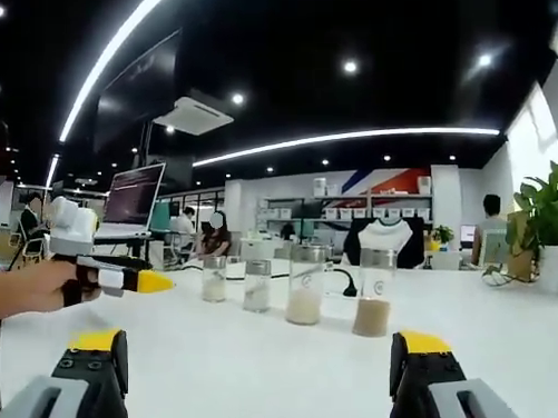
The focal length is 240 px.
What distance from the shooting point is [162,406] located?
0.368 feet

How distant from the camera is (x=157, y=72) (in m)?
0.628

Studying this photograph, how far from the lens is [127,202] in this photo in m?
0.729

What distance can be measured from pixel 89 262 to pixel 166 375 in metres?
0.159

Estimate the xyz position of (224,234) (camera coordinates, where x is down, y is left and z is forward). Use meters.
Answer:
(0.284, 0.625, 2.639)

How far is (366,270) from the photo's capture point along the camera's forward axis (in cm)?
29.6

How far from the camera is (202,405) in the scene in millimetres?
126

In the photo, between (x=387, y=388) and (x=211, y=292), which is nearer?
(x=387, y=388)

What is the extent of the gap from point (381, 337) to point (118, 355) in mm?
309

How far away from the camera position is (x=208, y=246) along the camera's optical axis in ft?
8.308

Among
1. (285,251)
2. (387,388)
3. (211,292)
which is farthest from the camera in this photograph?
(285,251)

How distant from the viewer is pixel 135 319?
0.272 m

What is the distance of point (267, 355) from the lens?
224 mm

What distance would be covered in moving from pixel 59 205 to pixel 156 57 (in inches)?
28.74

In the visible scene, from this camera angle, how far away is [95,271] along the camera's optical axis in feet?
0.686

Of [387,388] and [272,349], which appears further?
[272,349]

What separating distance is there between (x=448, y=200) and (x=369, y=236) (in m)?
4.043

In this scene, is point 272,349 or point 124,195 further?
point 124,195

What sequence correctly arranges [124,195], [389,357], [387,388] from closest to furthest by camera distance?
[387,388]
[389,357]
[124,195]

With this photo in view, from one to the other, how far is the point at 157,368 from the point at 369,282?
0.274m

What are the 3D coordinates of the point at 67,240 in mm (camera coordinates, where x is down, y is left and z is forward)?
(31, 250, 193)

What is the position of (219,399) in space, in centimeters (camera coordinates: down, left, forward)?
(15.1, 4.4, 13.7)

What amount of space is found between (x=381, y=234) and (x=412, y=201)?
12.520 feet
